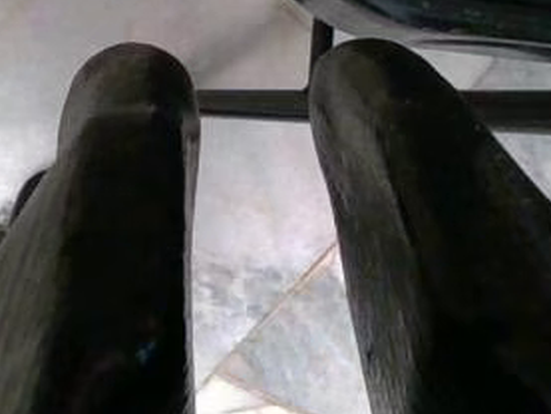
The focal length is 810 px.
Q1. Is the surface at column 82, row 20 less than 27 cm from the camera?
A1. No.

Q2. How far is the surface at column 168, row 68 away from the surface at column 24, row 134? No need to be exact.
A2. Looks like 56 cm.

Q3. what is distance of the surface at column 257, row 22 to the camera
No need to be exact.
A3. Somewhere near 65 cm.

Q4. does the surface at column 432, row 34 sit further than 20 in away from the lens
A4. No.

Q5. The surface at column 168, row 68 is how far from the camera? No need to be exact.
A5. It's roughly 10 cm from the lens.

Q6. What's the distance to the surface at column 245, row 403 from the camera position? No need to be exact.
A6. 69 cm or so.

